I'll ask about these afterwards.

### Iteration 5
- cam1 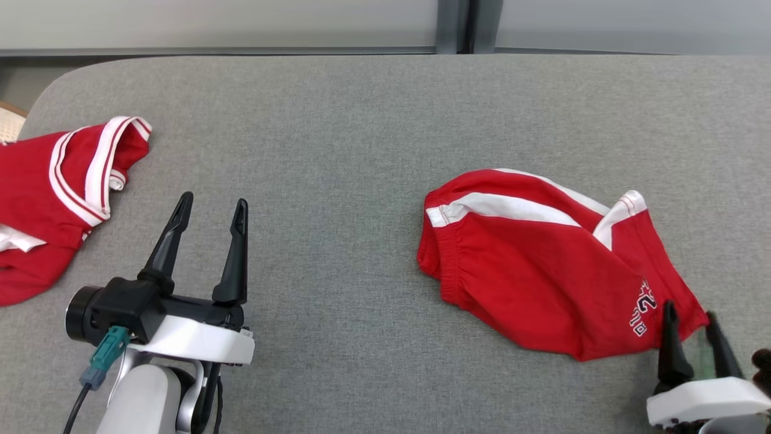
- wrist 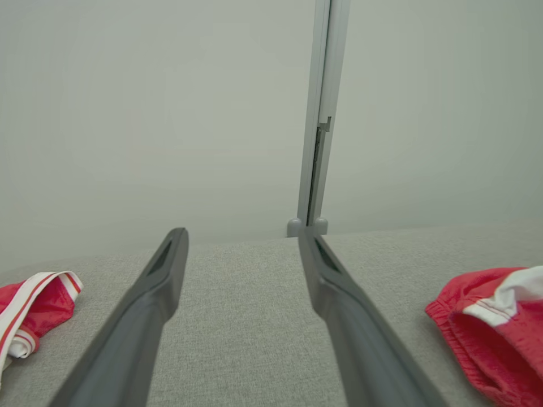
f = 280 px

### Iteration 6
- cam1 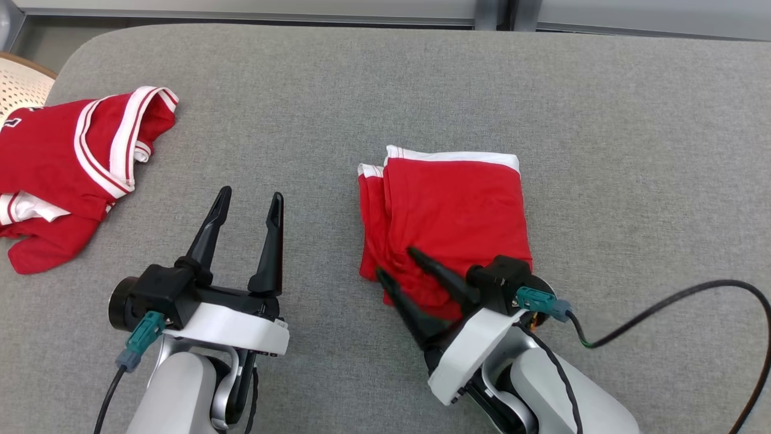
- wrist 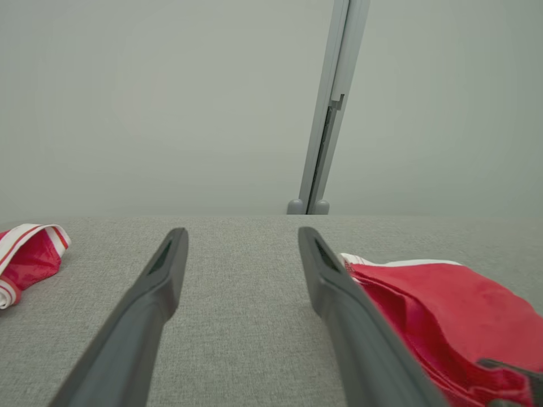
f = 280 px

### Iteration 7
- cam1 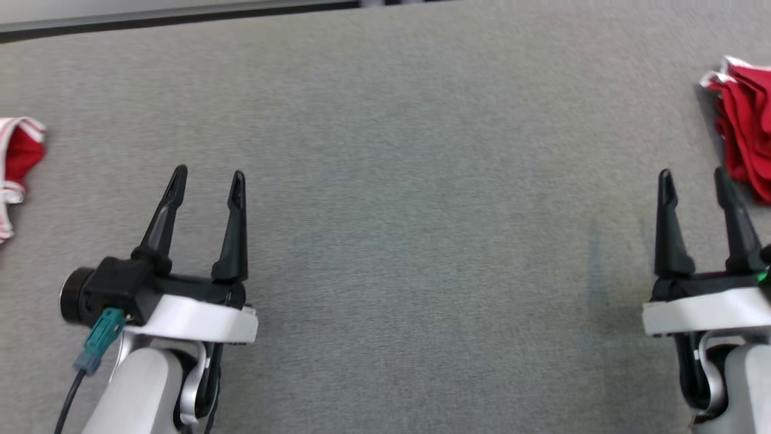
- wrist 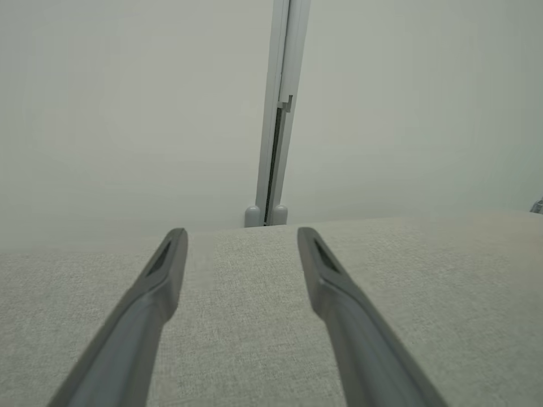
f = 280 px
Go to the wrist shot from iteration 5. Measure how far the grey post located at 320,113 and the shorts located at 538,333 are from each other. About 0.572 m.
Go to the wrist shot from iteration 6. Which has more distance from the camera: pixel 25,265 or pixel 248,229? Pixel 248,229.
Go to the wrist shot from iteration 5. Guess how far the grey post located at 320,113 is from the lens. About 0.676 m.
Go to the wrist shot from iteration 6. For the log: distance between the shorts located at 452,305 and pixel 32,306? About 0.328 m.
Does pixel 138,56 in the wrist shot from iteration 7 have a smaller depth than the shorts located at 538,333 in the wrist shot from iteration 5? Nope.
